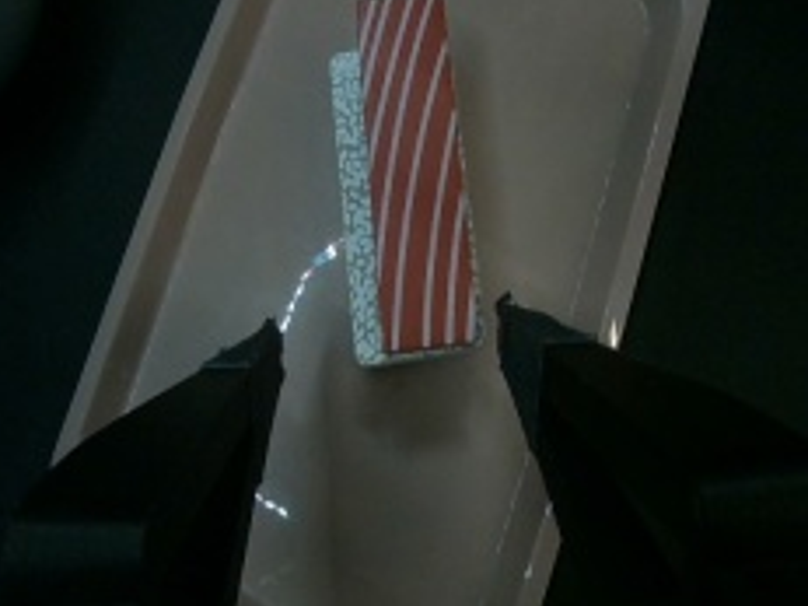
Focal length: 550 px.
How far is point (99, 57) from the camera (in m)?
0.207
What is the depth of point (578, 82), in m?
0.189
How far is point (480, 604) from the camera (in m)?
0.169
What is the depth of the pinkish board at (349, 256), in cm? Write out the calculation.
Actual span ≈ 15.9 cm
Edges: (147, 195), (619, 339)
Span in pixels = √((619 - 147)² + (339 - 195)²) = 493 px
Depth = focal length × actual span / span in pixels = 550 × 15.9 / 493 = 17.7 cm
